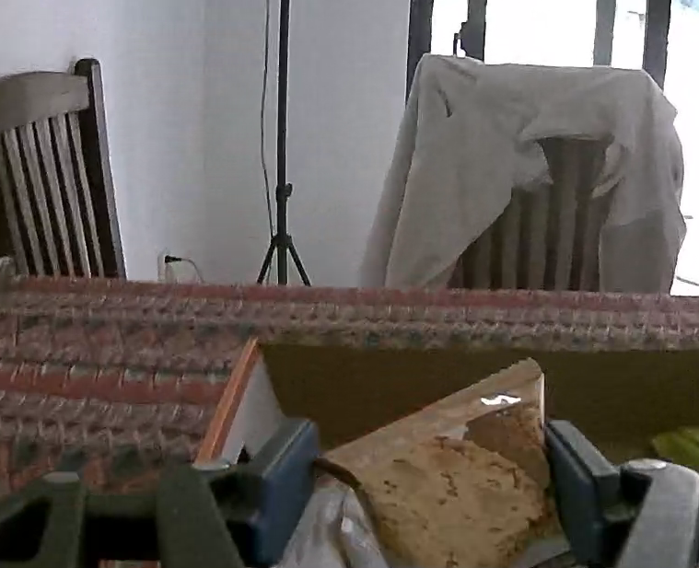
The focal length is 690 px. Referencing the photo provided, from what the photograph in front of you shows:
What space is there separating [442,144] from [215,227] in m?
0.984

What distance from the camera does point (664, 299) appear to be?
680 millimetres

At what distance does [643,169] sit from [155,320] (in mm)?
896

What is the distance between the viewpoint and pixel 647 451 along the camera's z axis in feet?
1.364

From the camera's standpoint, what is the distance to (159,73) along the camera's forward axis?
5.047 ft

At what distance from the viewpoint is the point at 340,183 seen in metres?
1.963

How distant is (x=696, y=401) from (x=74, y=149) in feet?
3.297

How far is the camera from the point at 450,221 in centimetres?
122.2

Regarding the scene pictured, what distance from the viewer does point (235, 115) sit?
1.908 meters

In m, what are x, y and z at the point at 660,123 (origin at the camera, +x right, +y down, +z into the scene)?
(0.547, -0.286, 1.111)

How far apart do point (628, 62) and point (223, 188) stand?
1315 millimetres

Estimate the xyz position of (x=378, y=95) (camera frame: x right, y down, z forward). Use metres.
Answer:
(0.078, -0.539, 1.923)

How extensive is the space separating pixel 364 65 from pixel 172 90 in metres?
0.564

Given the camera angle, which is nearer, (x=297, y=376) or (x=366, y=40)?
(x=297, y=376)

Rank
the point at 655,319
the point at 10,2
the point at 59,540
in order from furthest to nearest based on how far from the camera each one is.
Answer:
the point at 10,2, the point at 655,319, the point at 59,540

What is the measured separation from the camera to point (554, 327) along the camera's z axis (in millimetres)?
617

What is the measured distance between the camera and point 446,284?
49.22 inches

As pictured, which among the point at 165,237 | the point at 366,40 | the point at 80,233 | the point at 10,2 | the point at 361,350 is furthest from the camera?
the point at 366,40

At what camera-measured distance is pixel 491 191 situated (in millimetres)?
1203

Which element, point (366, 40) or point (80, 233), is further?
point (366, 40)

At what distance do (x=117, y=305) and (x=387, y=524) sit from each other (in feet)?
1.889

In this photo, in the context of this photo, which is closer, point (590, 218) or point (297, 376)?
point (297, 376)

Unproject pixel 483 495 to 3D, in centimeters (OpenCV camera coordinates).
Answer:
(2.6, 4.3, 13.4)
